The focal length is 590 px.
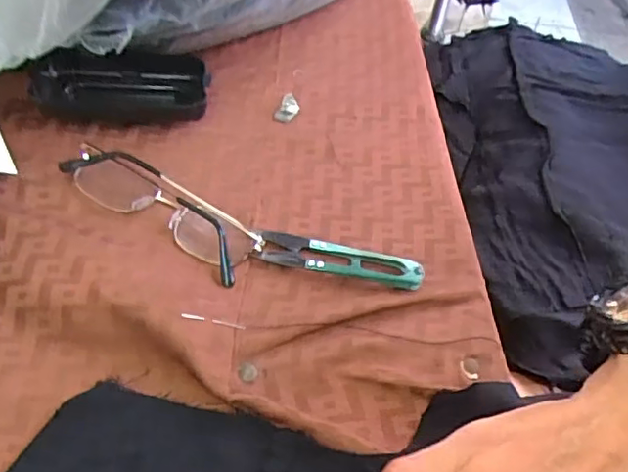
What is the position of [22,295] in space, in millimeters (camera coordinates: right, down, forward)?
(-154, 31, 313)

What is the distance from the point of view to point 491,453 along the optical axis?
8.81 inches

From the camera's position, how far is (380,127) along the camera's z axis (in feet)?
1.406

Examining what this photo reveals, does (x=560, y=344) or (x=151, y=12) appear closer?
(x=151, y=12)

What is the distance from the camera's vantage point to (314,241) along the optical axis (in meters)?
0.357

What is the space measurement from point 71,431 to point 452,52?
538mm

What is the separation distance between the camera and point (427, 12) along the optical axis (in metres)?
1.459

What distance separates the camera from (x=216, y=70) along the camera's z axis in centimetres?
44.2

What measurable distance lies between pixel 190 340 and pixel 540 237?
0.326 metres

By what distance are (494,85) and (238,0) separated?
0.323m

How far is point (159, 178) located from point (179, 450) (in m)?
0.159

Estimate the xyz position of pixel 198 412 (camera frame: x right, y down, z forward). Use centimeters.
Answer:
(-5.7, 8.7, 29.2)

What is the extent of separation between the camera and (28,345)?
0.991 feet

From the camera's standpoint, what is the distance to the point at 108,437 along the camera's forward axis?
279 mm

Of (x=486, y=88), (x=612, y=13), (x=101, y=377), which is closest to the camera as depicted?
(x=101, y=377)

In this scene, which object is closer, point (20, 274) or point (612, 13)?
point (20, 274)

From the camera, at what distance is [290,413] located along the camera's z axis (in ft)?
0.940

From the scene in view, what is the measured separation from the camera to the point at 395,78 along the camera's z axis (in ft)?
1.499

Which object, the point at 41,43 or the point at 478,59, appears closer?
the point at 41,43

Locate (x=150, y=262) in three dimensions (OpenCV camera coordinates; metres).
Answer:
(-0.092, 0.015, 0.333)

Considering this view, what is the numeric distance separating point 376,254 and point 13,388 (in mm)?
207

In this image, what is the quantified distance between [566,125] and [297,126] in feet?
0.983

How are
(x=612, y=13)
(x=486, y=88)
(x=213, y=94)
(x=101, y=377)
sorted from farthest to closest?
1. (x=612, y=13)
2. (x=486, y=88)
3. (x=213, y=94)
4. (x=101, y=377)
